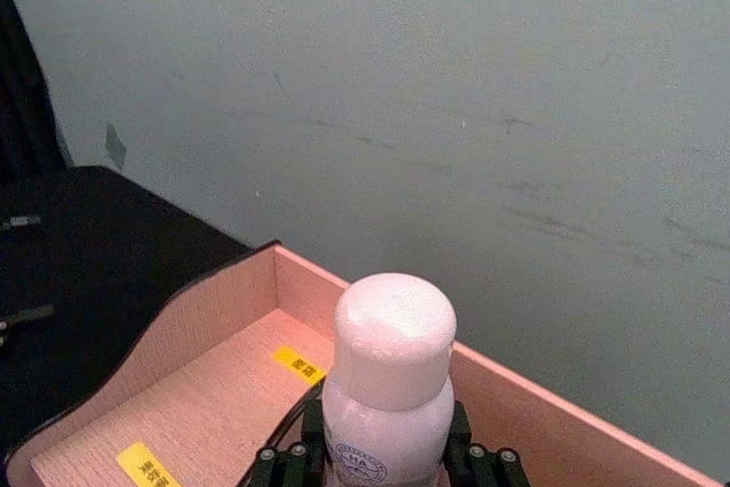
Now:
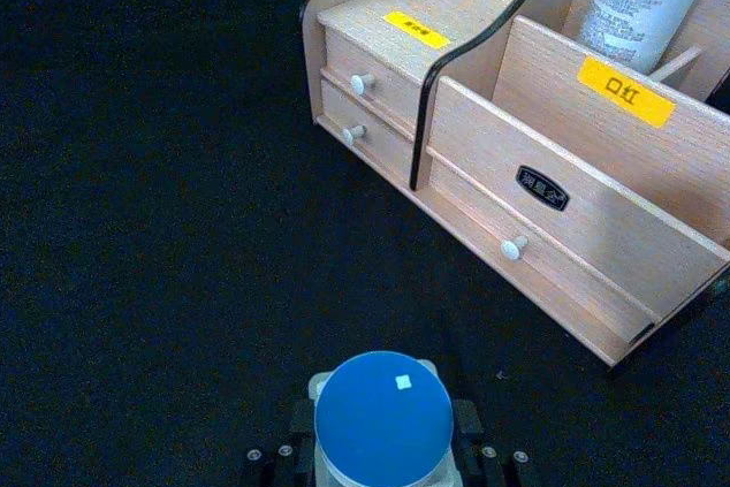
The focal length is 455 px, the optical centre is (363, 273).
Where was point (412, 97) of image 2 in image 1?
out of view
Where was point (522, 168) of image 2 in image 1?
out of view
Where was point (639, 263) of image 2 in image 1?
out of view
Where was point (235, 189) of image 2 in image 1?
out of view
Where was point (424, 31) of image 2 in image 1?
[162, 481]
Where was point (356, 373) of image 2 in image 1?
out of view
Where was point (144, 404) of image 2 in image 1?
out of view
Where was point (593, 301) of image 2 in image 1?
out of view
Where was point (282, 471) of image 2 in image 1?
on the gripper
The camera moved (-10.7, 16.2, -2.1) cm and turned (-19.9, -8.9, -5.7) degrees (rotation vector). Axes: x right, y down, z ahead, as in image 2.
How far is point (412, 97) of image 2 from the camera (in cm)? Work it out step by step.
In image 1: out of view, so can't triangulate
Depth ~ 26.4 cm
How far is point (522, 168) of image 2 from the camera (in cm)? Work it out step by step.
In image 1: out of view, so can't triangulate
Depth ~ 22.8 cm
